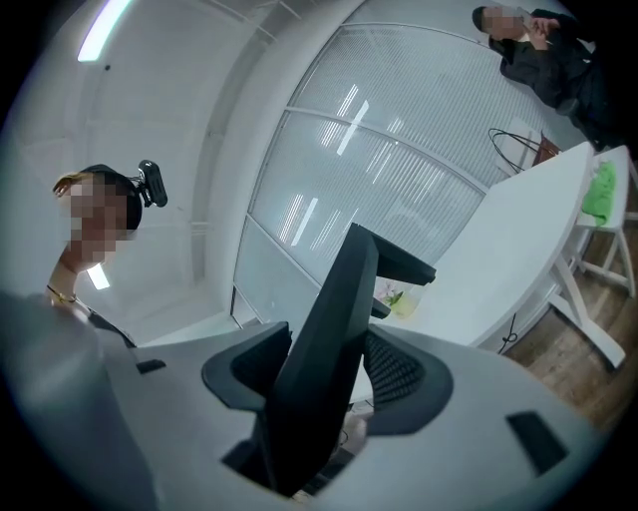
Question: Camera distance of the telephone at (x=328, y=339)?
Answer: The telephone at (x=328, y=339) sits about 0.09 m away.

Question: Which is closer: the spot at pixel (x=267, y=138), the spot at pixel (x=220, y=165)?
Answer: It's the spot at pixel (x=267, y=138).

Question: Give me the range from the camera to the spot at pixel (x=270, y=239).
Answer: Its depth is about 1.30 m.

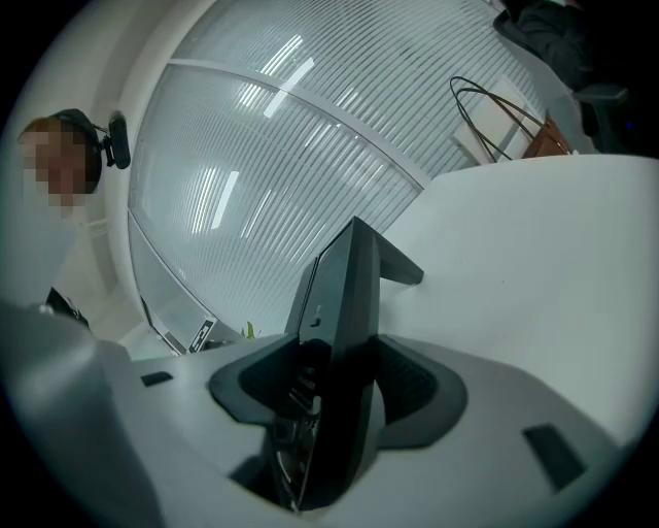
Question: Camera distance of the spot at pixel (x=255, y=234)?
Answer: The spot at pixel (x=255, y=234) sits about 0.52 m away.

Question: Which is closer: the spot at pixel (x=425, y=220), the telephone at (x=345, y=300)?
Answer: It's the telephone at (x=345, y=300).

Question: Give me the range from the camera to the spot at pixel (x=436, y=256).
Answer: Its depth is about 0.17 m.

